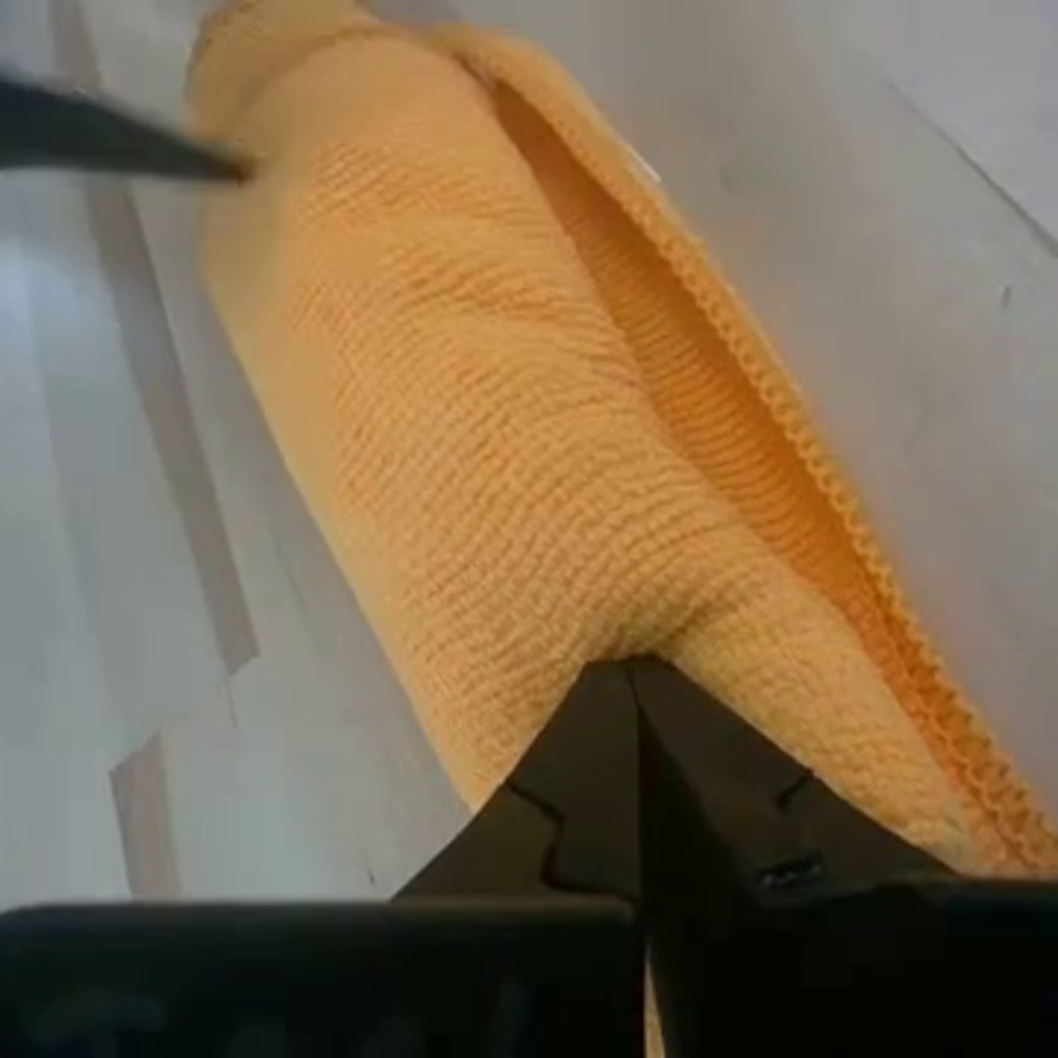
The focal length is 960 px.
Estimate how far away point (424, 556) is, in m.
0.119
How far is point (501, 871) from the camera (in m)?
0.060
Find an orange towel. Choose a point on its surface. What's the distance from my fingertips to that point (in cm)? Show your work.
Where the fingertips would meet: pixel (617, 694), depth ≈ 10.9 cm
Orange towel: pixel (568, 480), depth ≈ 11.2 cm
Forward = object depth - fingertip depth = 11.2 - 10.9 = 0.3 cm
Right of the fingertips ≈ -0.5 cm
Down from the fingertips ≈ -2.5 cm
Total distance = √(forward² + right² + down²) = √(0.3² + (-0.5)² + (-2.5)²) = 2.6 cm
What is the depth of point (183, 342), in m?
0.178
